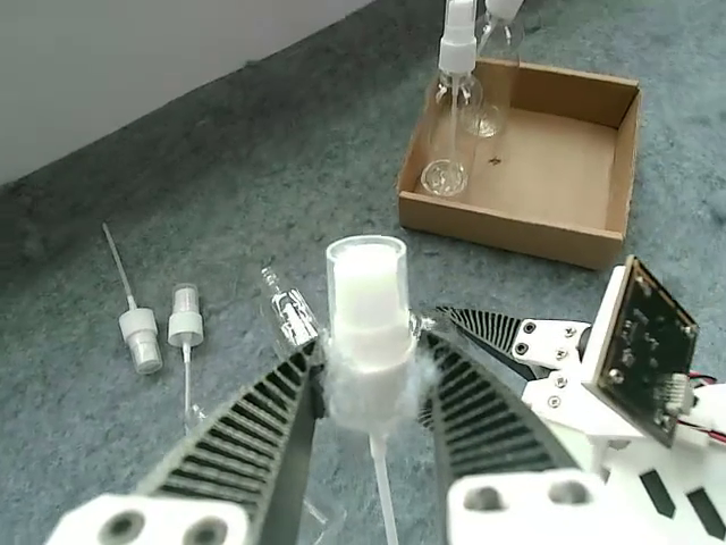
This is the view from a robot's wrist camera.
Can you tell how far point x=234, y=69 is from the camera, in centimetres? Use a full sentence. In camera coordinates, point x=234, y=69 has a depth of 49.4 cm.
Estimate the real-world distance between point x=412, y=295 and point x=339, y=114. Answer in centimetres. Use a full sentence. Going straight from point x=412, y=295 to point x=339, y=114 covers 19.2 cm.
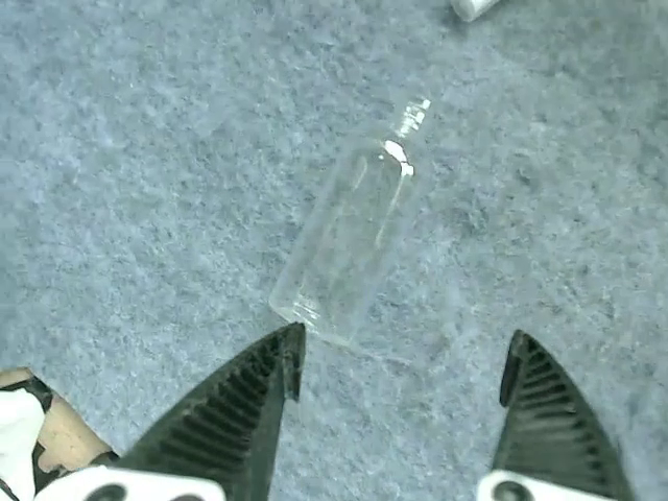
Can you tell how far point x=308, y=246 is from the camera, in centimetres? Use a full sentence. In camera coordinates, point x=308, y=246 has a depth of 23.3 cm.
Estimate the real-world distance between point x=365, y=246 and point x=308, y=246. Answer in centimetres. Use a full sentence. Going straight from point x=365, y=246 to point x=308, y=246 covers 2.9 cm.
